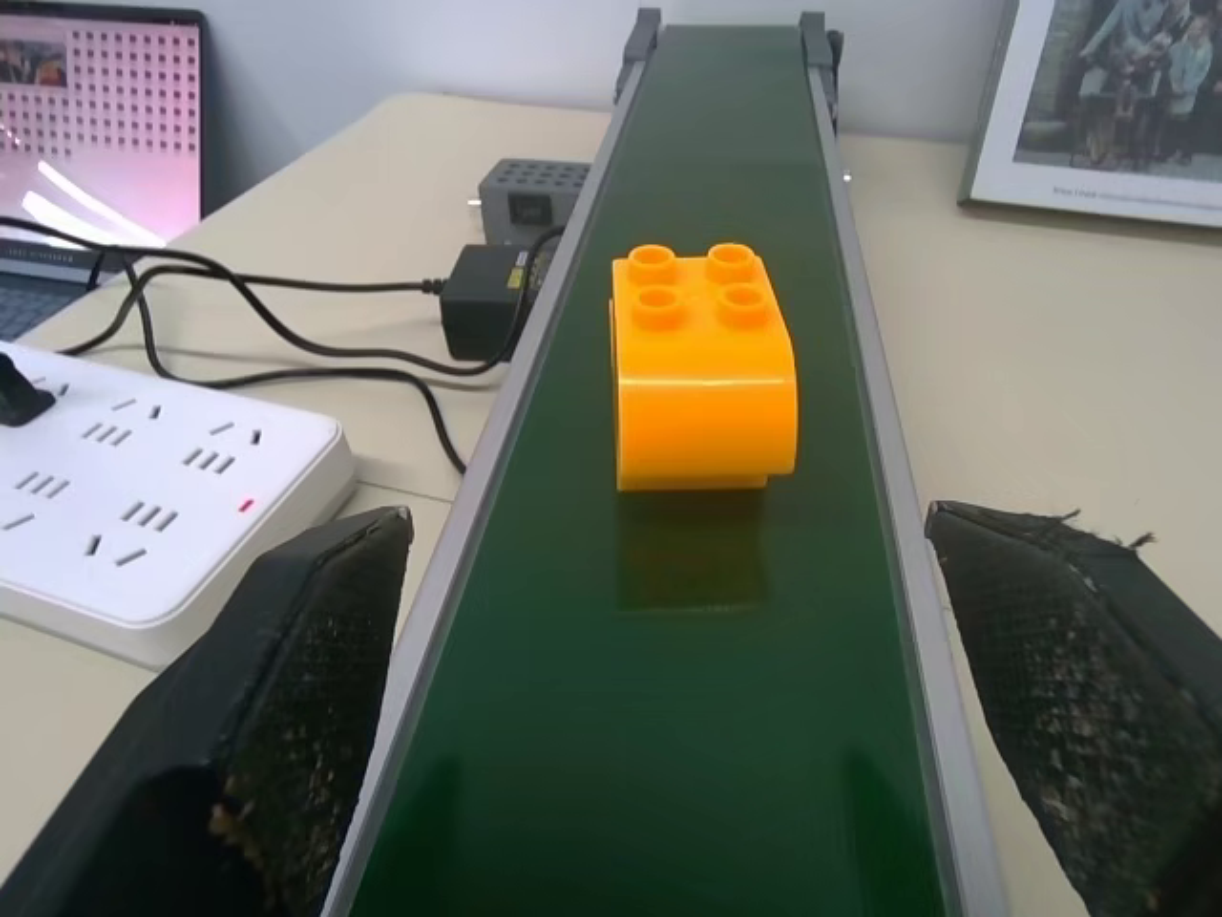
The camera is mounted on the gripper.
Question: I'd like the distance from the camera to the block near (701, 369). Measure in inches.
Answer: 5.4 in.

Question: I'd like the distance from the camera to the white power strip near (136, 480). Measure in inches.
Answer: 9.7 in.

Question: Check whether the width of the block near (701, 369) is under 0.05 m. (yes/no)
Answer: Yes

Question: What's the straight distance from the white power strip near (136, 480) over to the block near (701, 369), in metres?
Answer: Roughly 0.204 m.

